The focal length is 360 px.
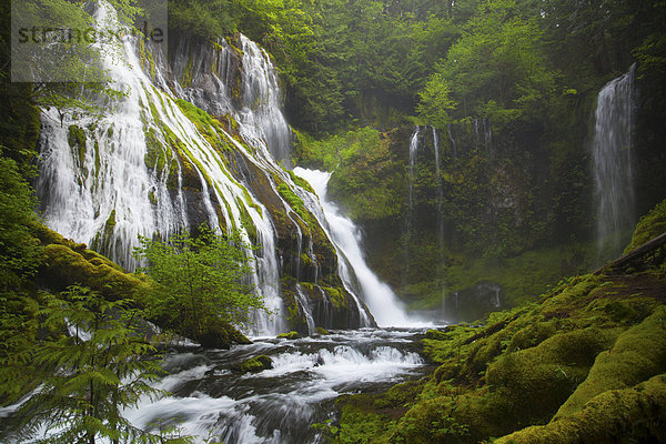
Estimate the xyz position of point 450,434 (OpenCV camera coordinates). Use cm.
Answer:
(93, 169, 285)

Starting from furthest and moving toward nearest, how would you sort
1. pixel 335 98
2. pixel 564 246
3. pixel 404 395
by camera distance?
pixel 335 98 → pixel 564 246 → pixel 404 395

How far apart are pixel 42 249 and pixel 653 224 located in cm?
1123

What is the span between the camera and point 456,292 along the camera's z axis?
18.1 m

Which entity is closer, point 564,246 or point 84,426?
point 84,426

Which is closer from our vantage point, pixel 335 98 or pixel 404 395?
pixel 404 395

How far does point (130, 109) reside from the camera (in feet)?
37.7

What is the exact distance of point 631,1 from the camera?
1545cm

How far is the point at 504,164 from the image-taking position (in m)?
19.3

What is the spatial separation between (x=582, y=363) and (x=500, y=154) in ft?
61.2

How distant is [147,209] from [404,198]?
44.7 ft

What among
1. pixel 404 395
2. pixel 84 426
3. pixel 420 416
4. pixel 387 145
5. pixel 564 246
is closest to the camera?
pixel 84 426

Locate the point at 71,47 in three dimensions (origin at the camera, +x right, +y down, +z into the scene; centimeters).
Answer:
(-807, -539, 1105)

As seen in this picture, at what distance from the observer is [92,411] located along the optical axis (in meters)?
2.54

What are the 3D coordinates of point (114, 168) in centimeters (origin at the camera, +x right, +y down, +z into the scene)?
(-604, -149, 991)

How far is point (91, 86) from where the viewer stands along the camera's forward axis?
10805 mm

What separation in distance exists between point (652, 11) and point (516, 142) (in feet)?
23.5

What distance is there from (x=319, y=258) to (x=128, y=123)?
748 centimetres

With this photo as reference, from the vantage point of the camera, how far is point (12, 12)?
367 inches

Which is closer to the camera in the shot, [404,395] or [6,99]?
[404,395]

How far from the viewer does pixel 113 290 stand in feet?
22.3

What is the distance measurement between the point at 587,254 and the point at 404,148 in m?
10.2

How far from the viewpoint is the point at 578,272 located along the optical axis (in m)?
15.5
